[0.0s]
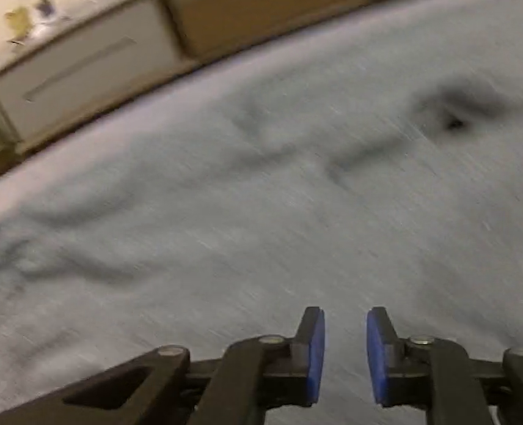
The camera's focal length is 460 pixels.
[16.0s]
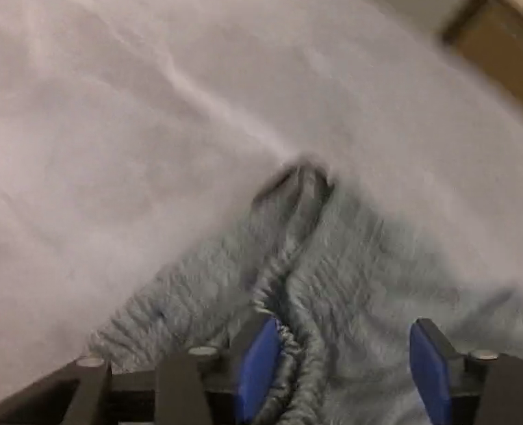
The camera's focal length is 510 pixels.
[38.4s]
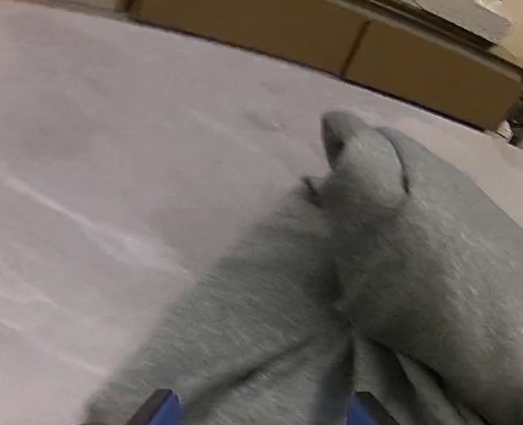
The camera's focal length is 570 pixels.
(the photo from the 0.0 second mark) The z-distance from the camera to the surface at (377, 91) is 368 millimetres.
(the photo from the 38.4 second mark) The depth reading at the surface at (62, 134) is 323 millimetres.
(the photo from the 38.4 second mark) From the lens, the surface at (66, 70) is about 391 millimetres away.
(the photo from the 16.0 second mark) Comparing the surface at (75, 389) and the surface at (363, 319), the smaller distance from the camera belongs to the surface at (75, 389).
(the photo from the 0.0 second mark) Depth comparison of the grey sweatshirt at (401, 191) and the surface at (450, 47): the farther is the surface at (450, 47).
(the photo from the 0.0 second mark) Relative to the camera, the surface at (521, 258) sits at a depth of 215 millimetres.
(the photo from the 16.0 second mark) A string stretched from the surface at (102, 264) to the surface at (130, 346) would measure 36 millimetres.
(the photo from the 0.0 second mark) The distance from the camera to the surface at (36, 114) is 1322 millimetres.
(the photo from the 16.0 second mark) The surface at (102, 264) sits 180 millimetres from the camera.
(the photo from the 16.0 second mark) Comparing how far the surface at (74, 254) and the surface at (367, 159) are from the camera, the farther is the surface at (367, 159).
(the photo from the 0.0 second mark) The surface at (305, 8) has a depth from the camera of 1256 millimetres.
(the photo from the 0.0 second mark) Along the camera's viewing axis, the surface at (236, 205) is 331 millimetres out.
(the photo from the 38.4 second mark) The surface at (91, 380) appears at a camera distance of 203 millimetres.
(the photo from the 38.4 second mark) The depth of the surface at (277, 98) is 476 millimetres.
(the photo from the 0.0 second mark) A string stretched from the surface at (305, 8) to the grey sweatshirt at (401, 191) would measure 1141 millimetres.
